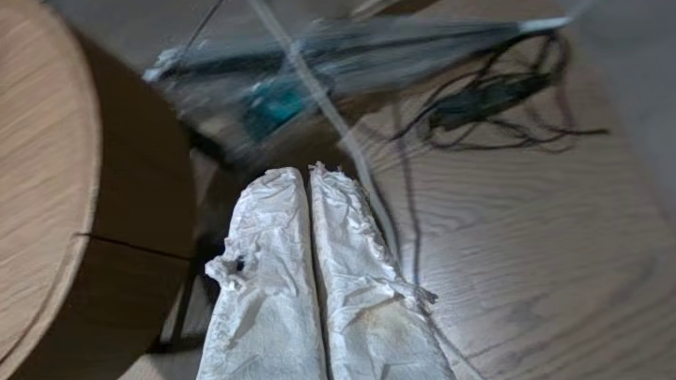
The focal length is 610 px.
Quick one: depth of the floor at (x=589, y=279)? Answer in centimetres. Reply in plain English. Depth: 85.6 cm.
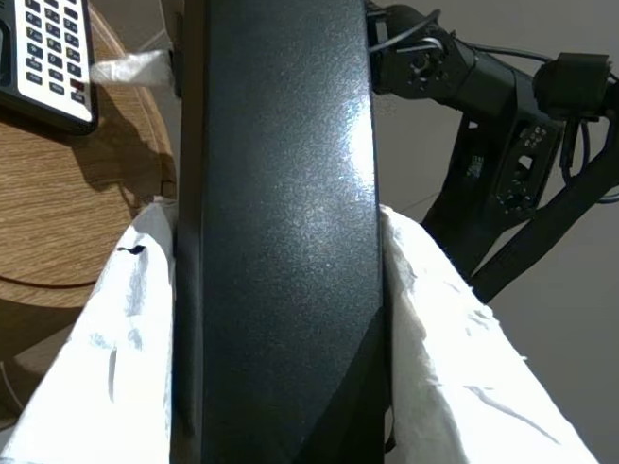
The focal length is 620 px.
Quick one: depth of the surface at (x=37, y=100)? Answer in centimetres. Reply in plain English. Depth: 46.3 cm.
